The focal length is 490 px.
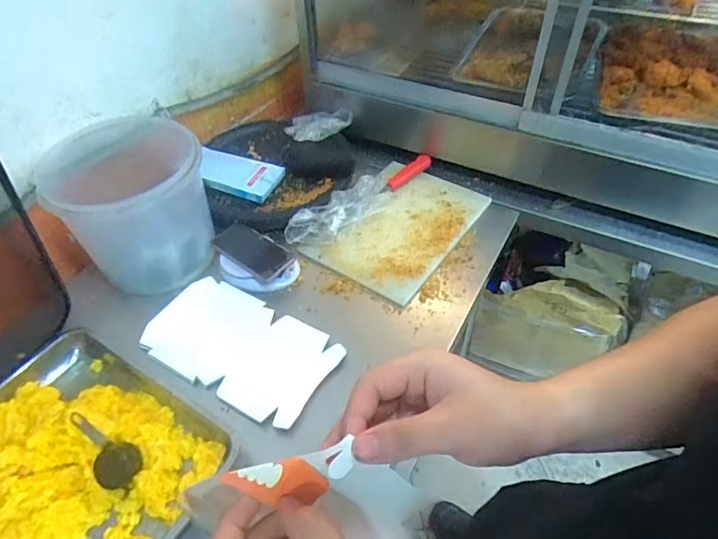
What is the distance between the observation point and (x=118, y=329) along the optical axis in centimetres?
93.1

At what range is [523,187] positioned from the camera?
1048 mm

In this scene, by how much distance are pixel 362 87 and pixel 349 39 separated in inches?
7.79

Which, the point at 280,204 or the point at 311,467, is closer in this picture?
the point at 311,467

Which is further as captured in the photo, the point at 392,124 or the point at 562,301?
the point at 562,301

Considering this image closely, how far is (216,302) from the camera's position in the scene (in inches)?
33.91

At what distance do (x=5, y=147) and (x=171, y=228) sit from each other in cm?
27.7

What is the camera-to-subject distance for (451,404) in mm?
299

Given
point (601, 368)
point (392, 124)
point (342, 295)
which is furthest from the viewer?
point (392, 124)

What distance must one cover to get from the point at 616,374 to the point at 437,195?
0.73 m

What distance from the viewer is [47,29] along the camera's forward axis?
2.579 ft

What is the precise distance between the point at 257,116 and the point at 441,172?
0.52 m

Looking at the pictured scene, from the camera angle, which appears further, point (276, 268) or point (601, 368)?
point (276, 268)

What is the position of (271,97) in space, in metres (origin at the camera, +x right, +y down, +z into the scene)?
(-0.228, -0.447, 1.269)

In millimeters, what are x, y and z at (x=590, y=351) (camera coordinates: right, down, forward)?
(652, 232, 1374)

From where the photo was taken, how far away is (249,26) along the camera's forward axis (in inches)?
43.54

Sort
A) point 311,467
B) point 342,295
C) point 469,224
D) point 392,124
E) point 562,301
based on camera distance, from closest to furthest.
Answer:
point 311,467, point 342,295, point 469,224, point 392,124, point 562,301

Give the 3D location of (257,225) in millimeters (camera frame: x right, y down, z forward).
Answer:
(-199, -88, 964)

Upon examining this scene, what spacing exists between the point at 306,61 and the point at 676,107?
2.463 feet

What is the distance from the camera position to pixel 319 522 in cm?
27.5

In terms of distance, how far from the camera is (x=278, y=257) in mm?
928

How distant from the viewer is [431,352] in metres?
0.32

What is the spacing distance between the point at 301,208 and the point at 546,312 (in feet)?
2.42
